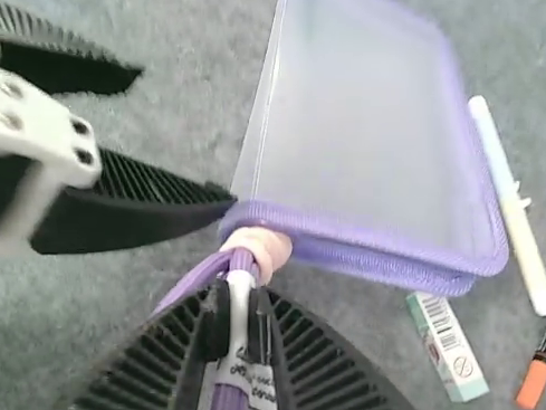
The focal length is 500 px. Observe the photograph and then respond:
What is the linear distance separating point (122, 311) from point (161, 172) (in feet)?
0.436

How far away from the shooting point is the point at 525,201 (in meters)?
0.304

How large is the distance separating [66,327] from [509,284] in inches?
9.70

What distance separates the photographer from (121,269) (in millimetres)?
271

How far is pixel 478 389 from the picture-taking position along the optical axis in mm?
253

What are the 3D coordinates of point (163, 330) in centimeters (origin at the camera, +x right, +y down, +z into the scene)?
(-2.3, 2.6, 10.5)

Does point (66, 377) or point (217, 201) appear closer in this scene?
point (217, 201)

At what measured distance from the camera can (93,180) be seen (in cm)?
12.8

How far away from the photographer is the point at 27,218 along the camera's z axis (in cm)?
12.9

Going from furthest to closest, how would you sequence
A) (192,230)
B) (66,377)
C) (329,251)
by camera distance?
1. (66,377)
2. (329,251)
3. (192,230)

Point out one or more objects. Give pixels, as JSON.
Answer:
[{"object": "small pink bead", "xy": [256, 251]}]

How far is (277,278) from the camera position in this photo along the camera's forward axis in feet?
0.914

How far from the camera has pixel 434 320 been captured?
26.3 centimetres

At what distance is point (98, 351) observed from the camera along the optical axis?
254mm

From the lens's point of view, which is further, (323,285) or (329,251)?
(323,285)

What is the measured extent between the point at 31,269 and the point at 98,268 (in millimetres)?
34

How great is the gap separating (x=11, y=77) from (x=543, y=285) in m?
0.282

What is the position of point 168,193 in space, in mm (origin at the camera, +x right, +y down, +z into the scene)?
(-31, -3, 150)
